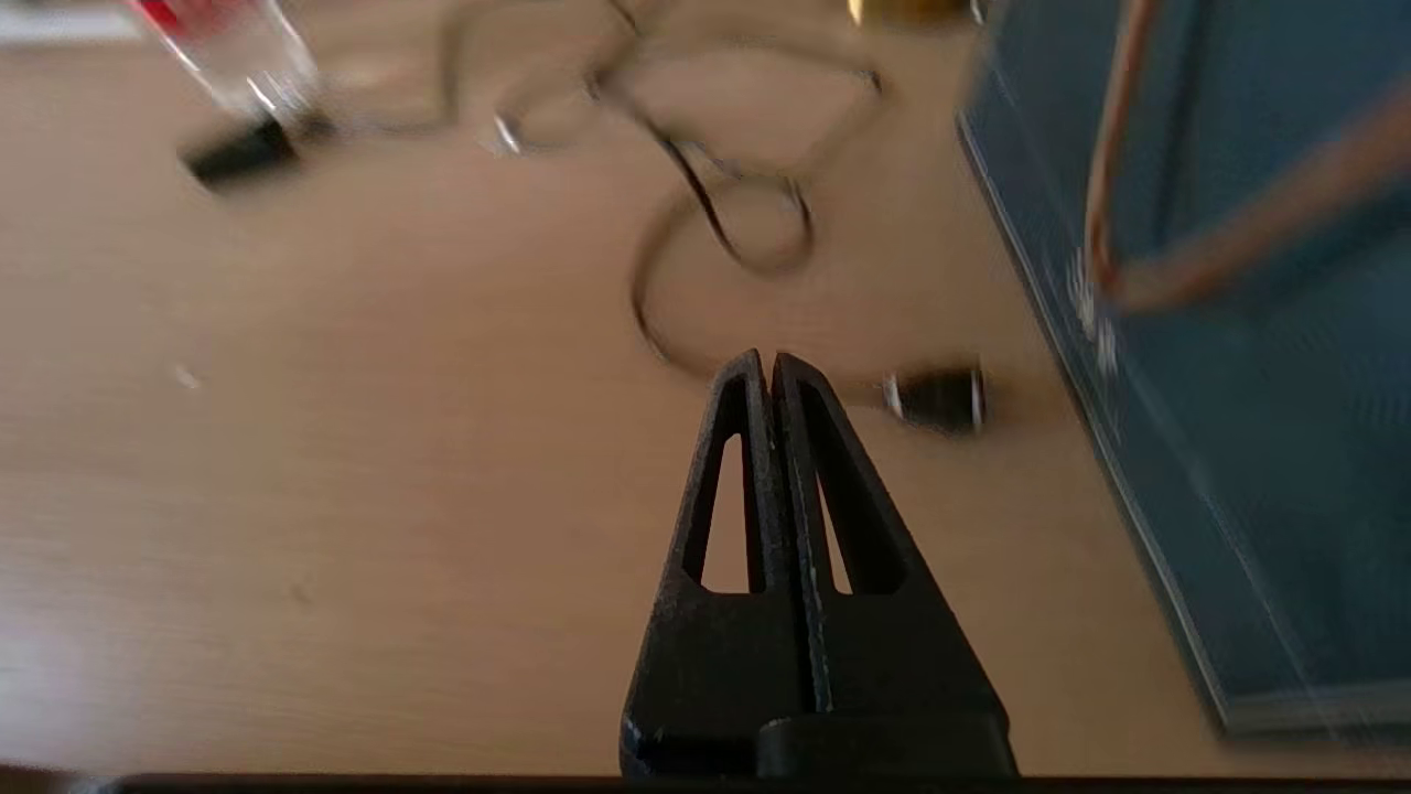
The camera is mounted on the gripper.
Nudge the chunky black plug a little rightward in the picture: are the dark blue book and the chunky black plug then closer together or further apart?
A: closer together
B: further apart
A: closer together
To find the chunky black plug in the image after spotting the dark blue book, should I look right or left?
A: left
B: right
A: left
